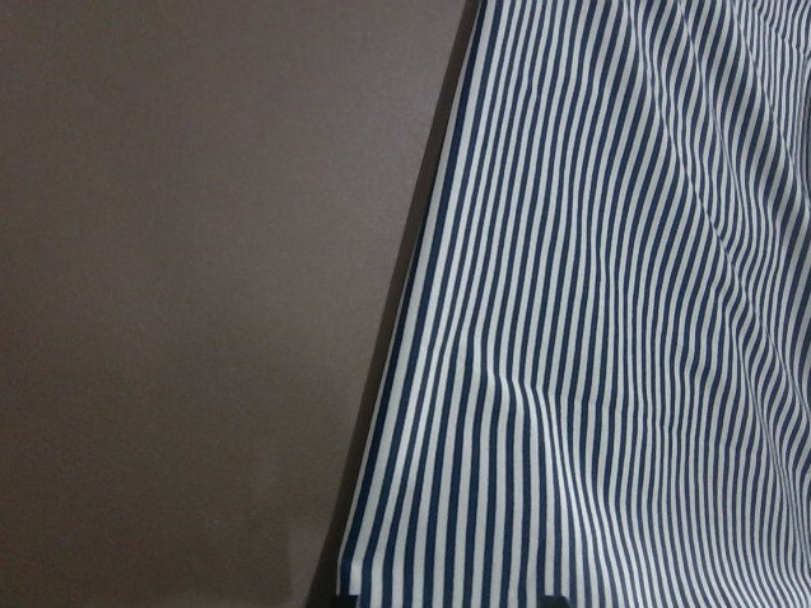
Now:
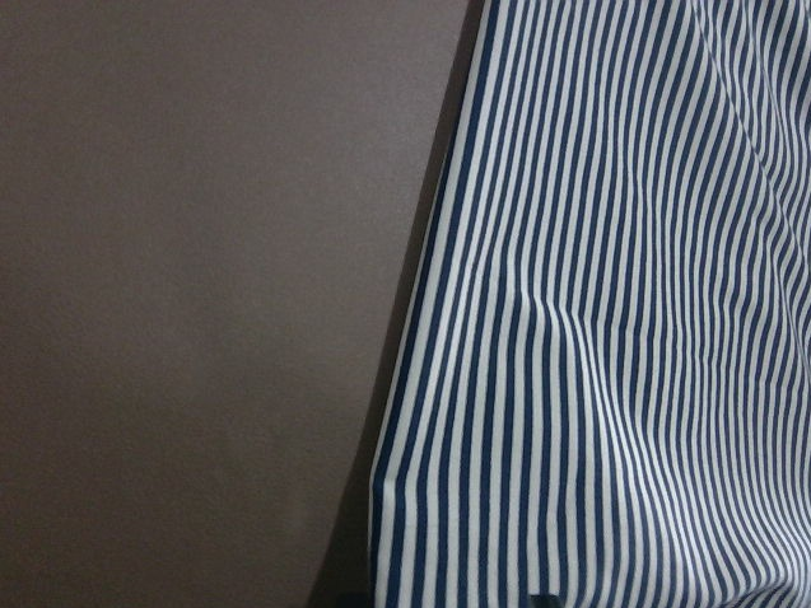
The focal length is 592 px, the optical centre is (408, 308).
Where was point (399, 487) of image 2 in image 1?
[365, 568]
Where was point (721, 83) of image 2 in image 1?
[683, 158]
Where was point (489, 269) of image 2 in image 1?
[456, 352]
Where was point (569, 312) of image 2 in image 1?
[534, 388]
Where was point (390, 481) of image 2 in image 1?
[357, 562]
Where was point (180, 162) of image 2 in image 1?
[161, 262]
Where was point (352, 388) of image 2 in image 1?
[322, 472]
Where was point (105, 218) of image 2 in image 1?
[88, 320]
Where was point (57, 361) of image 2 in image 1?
[40, 460]
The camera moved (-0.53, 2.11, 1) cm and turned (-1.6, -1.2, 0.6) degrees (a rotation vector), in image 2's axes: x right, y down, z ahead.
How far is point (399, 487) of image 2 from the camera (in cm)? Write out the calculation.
Same point in image 1: (365, 568)
Lens distortion: small
With the camera's turn undone = (365, 568) rotated by (1.6, 1.2, -0.6) degrees = (380, 549)
Disparity in y = 549 - 487 = 62 px
Pixels from centre = 549 - 308 = 241 px
Depth = (focal length * move down - pixels from centre * move ahead) / disparity = (592 * 2.11 - 241 * 1) / 62 = (1249.12 - 241) / 62 = 1008.12 / 62 = 16.3 cm
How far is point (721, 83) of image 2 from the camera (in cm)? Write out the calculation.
Same point in image 1: (683, 158)
Lens distortion: small
With the camera's turn undone = (683, 158) rotated by (1.6, 1.2, -0.6) degrees = (699, 136)
Disparity in y = 136 - 83 = 53 px
Pixels from centre = 136 - 308 = -172 px
Depth = (focal length * move down - pixels from centre * move ahead) / disparity = (592 * 2.11 - (-172) * 1) / 53 = (1249.12 - (-172)) / 53 = 1421.12 / 53 = 26.8 cm
